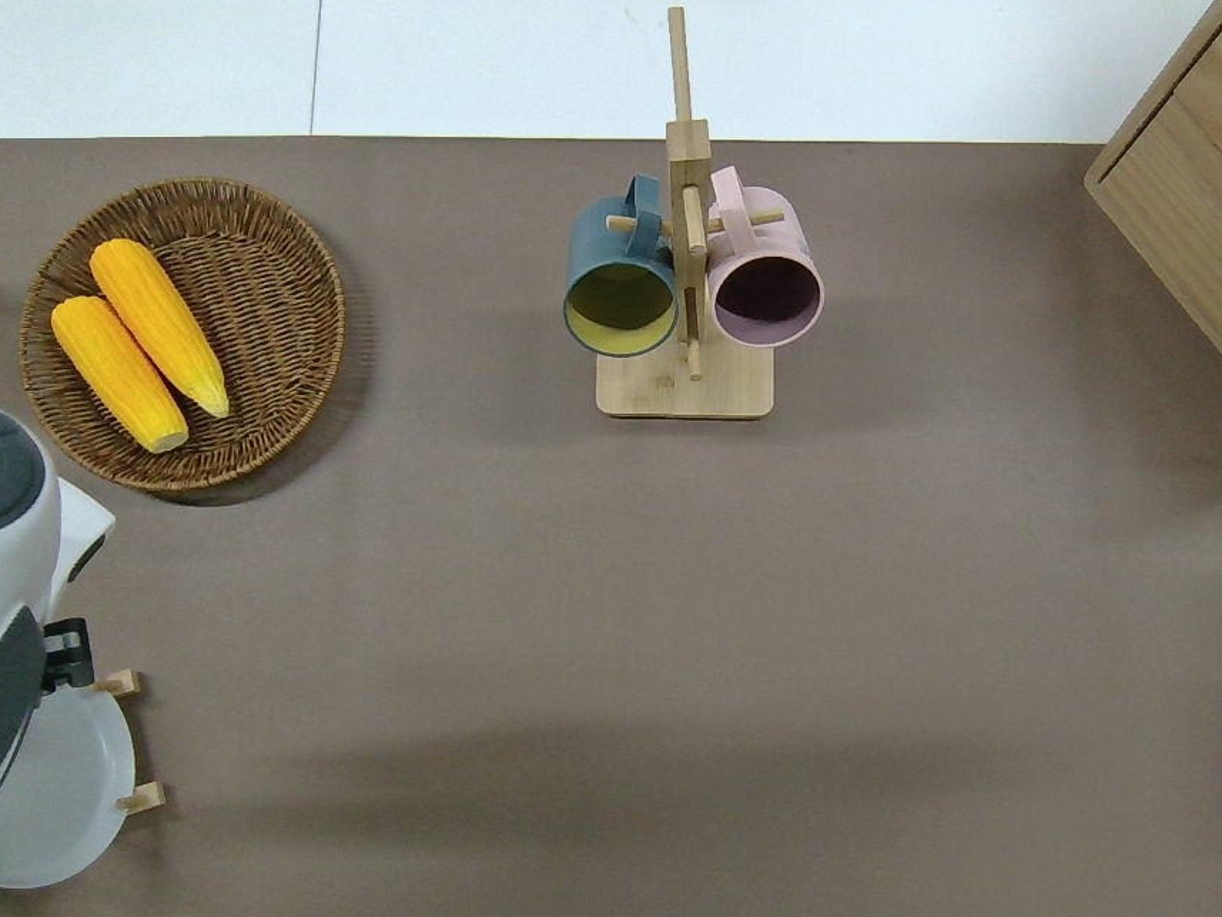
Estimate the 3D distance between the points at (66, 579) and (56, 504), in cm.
12.8
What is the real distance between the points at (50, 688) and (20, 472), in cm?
29.6
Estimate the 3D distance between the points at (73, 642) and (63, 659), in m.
0.02
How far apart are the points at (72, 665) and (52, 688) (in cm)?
4.0
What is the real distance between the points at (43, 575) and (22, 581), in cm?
2.8
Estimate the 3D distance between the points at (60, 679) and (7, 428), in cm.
29.5
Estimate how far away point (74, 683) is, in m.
0.61
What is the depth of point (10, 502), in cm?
36.8
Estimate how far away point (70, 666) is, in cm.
58.0
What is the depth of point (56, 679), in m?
0.61
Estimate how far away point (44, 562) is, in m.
0.41
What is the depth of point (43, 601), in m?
0.46
